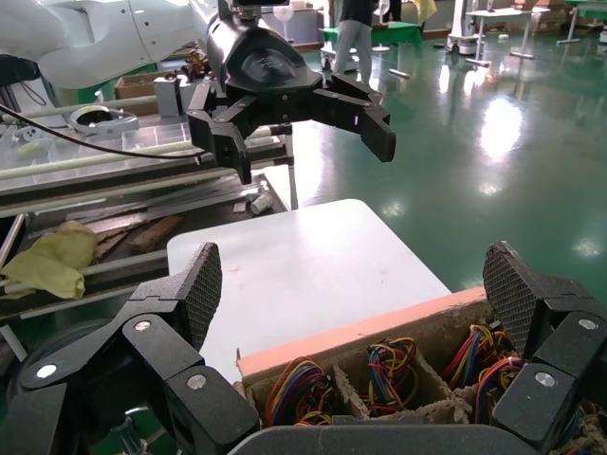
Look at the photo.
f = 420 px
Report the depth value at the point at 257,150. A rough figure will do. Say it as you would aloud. Five feet.
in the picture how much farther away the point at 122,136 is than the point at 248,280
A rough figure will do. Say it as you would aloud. Two feet.
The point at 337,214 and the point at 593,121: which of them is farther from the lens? The point at 593,121.
